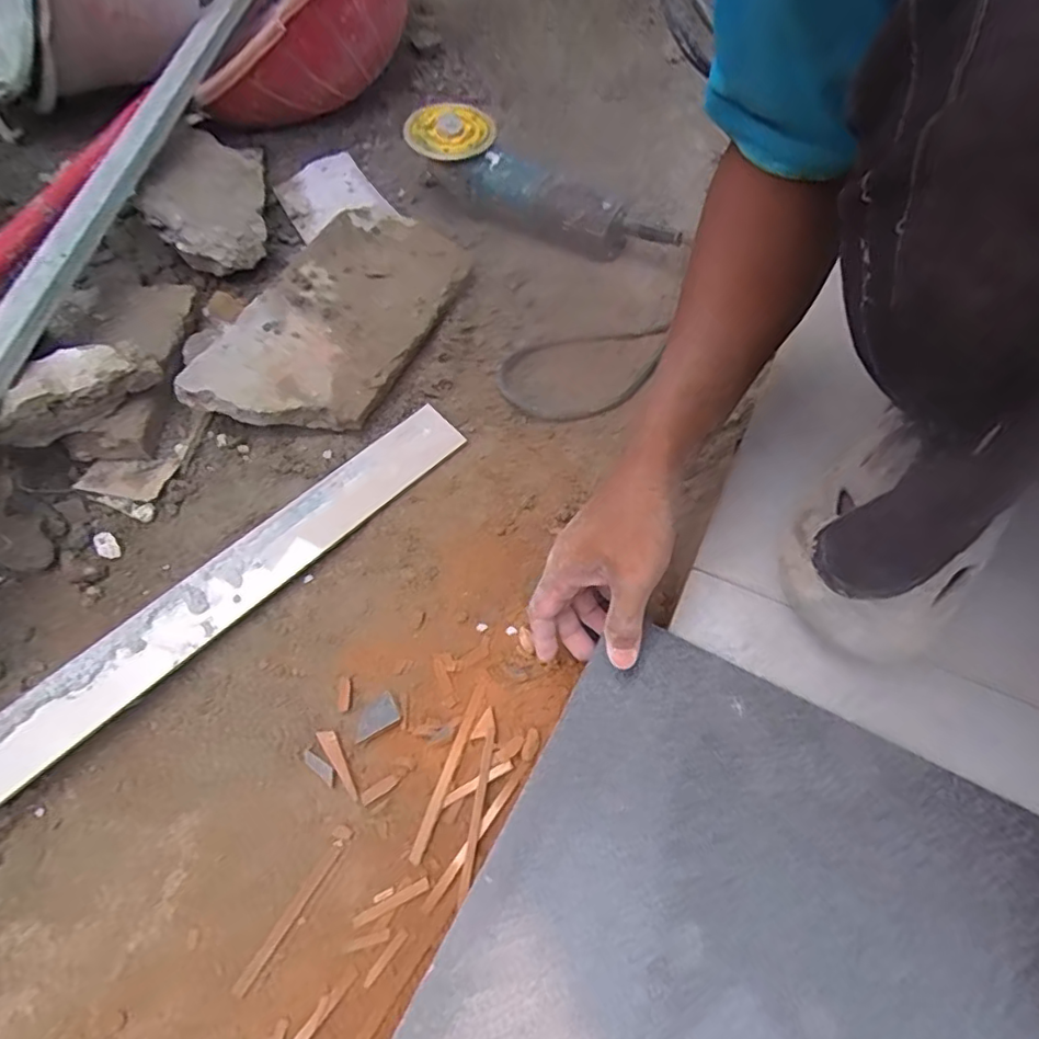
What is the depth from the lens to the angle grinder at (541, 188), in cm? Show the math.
Opposite edges: (403, 126), (683, 241)
Real span across the line of sight ~ 34.7 cm
Span in pixels = sqrt((683 - 403)**2 + (241 - 126)**2) = 303 px
Focal length ~ 630 px
Distance from the camera = focal length * real span / span in pixels = 630 * 34.7 / 303 = 72.1 cm
